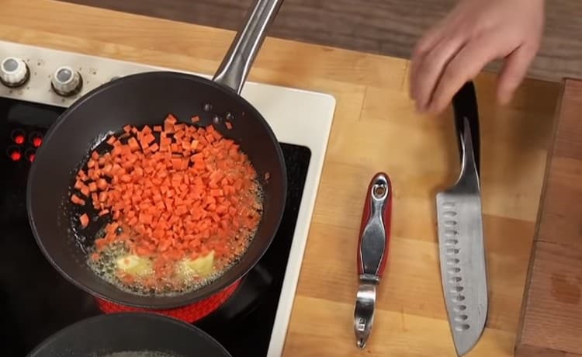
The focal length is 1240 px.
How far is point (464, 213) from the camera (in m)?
1.288
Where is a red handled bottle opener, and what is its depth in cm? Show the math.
Pixel: (372, 253)
Edge pixels: (360, 348), (382, 172)
Size in pixels = sqrt((382 - 360)**2 + (348 - 172)**2) = 177 px
True size ~ 17.9 cm
Distance from the camera = focal length * true size / size in pixels = 1240 * 17.9 / 177 = 125.4 cm
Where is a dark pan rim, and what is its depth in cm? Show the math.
Pixel: (166, 299)
Edge pixels: (91, 91), (206, 296)
Size in pixels = sqrt((206 - 91)**2 + (296 - 91)**2) = 235 px
True size ~ 22.5 cm
Distance from the camera = focal length * true size / size in pixels = 1240 * 22.5 / 235 = 118.7 cm
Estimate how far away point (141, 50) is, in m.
1.410
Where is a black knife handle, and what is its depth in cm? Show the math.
Pixel: (472, 116)
Edge pixels: (465, 83), (477, 174)
Size in pixels = sqrt((477 - 465)**2 + (174 - 83)**2) = 92 px
True size ~ 9.7 cm
Distance from the camera = focal length * true size / size in pixels = 1240 * 9.7 / 92 = 130.7 cm
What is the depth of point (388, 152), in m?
1.341
